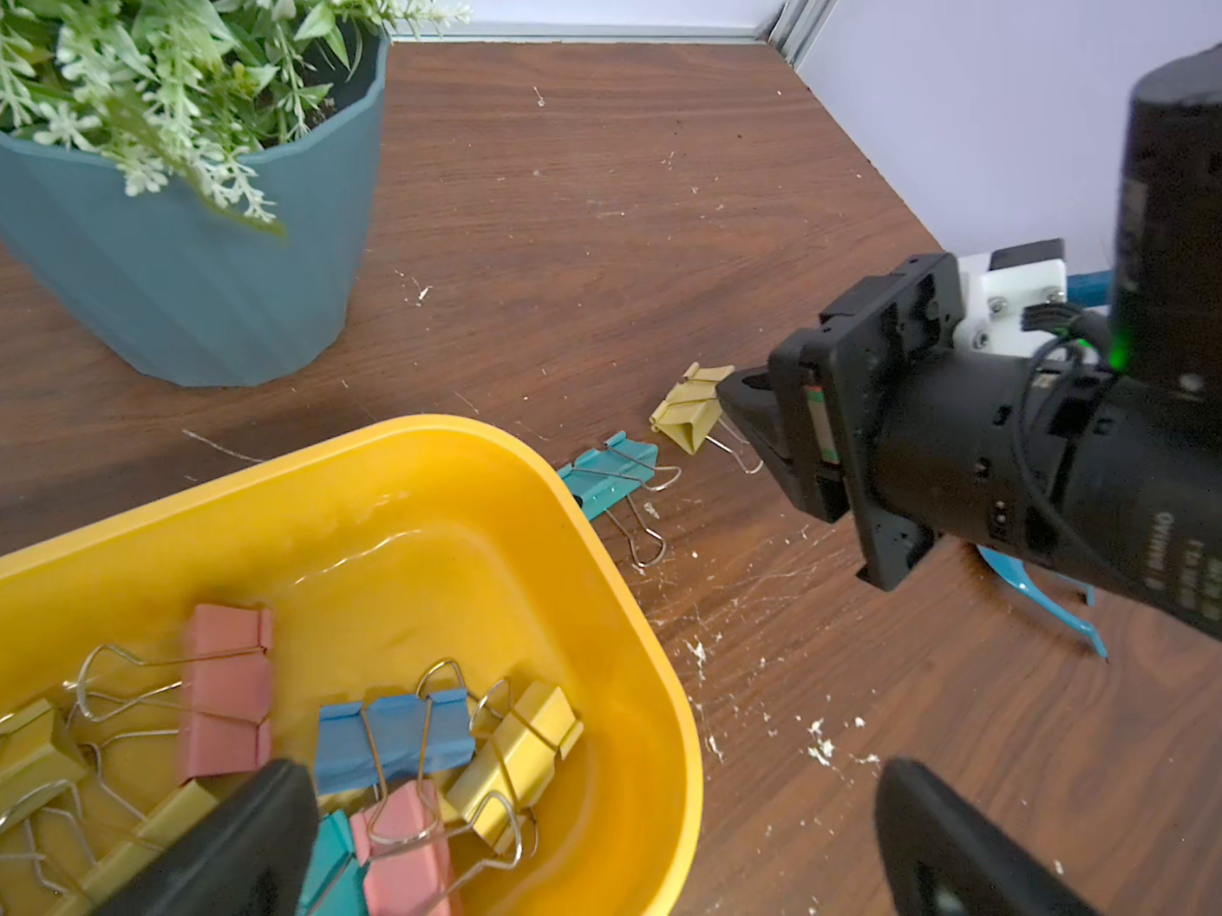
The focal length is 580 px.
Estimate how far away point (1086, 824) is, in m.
0.292
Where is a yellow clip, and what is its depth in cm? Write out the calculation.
Pixel: (512, 766)
Endpoints: (485, 742), (548, 783)
Size in the image = √((548 - 485)² + (783 - 742)²) = 75 px
Actual size ≈ 2.6 cm
Distance = focal length × actual size / size in the image = 580 × 2.6 / 75 = 20.1 cm
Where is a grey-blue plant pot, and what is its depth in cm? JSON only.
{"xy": [218, 303], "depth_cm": 19.5}
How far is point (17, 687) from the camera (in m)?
0.179
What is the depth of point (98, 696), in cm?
19.1
